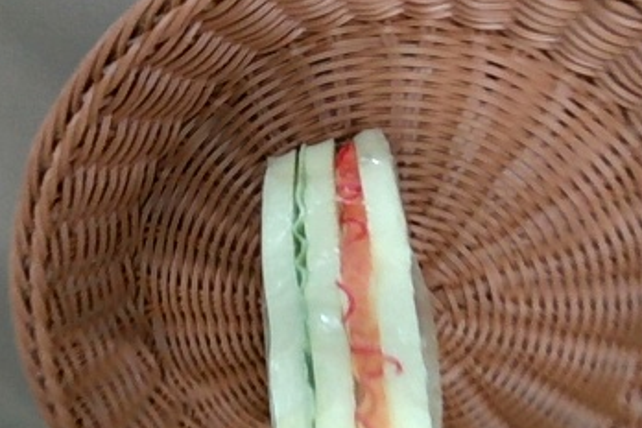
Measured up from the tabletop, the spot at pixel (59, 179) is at 52 mm.
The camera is 289 mm above the tabletop.
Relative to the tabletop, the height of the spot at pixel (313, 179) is 36 mm.
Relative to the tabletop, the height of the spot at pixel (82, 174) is 41 mm.
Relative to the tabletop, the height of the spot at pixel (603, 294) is 16 mm.
